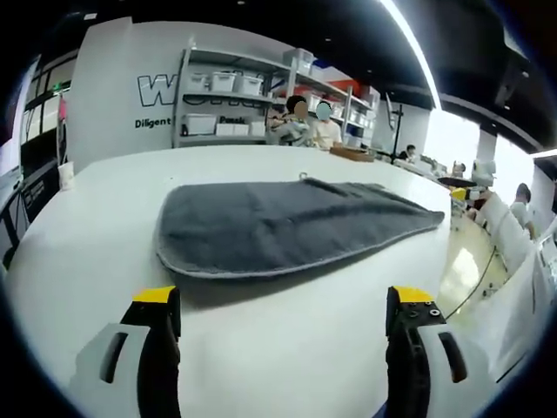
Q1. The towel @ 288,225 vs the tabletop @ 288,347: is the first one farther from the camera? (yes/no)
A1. yes

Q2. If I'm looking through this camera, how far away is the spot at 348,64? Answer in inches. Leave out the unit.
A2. 125.4

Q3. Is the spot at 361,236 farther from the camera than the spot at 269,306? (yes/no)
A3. yes

